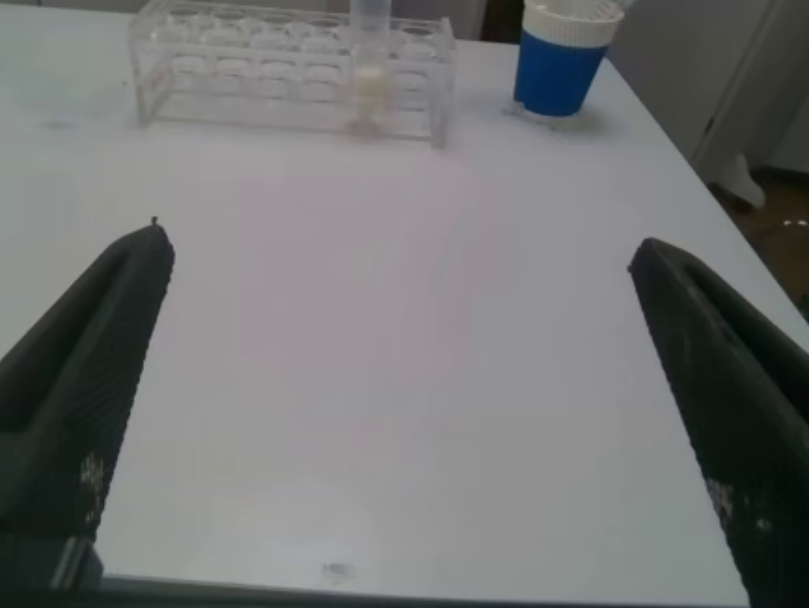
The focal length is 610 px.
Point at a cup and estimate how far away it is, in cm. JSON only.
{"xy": [569, 19], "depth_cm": 45.0}
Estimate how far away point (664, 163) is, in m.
0.474
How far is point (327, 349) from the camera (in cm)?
30.6
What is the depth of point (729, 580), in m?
0.231
